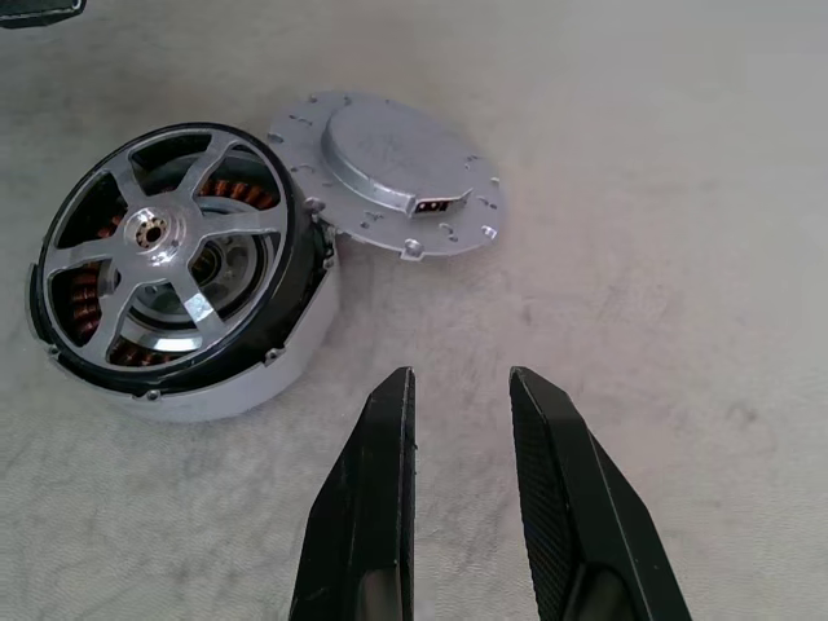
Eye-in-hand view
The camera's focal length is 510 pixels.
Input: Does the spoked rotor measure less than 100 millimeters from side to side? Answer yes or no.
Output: Yes
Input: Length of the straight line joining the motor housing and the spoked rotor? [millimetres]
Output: 44 millimeters
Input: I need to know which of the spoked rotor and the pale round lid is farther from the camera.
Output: The pale round lid
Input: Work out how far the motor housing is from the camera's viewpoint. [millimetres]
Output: 140 millimeters
